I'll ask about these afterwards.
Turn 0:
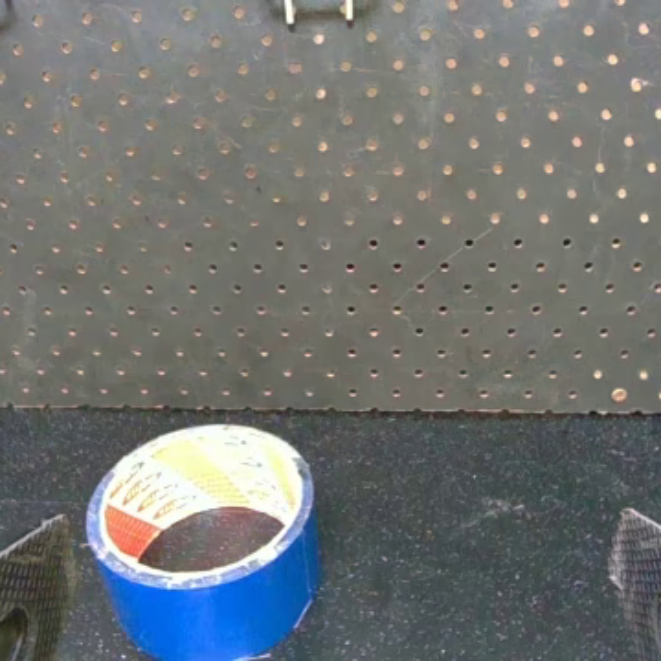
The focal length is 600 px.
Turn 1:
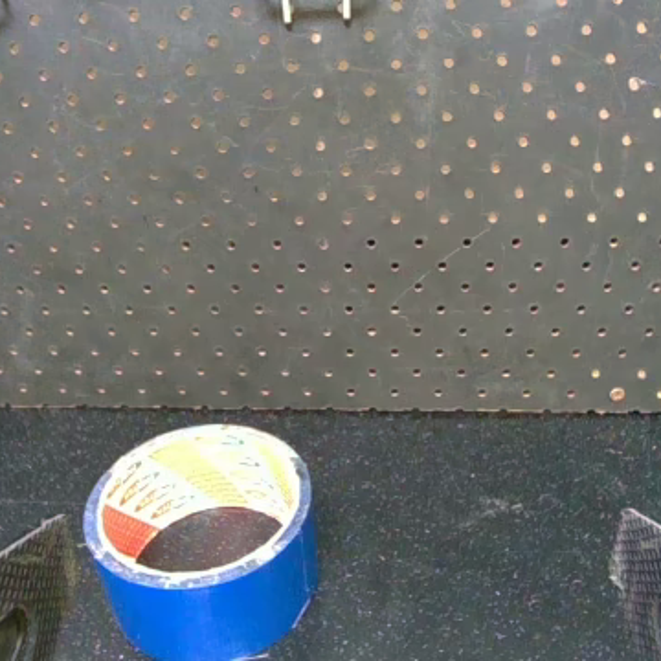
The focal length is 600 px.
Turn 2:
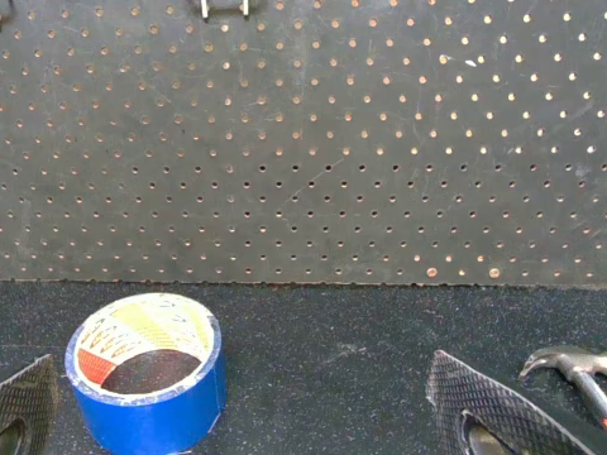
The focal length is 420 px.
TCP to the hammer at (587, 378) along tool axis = 11 cm
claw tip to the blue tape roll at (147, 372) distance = 21 cm
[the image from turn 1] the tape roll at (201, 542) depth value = 29 cm
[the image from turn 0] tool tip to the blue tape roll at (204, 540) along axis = 13 cm
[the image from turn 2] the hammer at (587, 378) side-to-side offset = right 21 cm
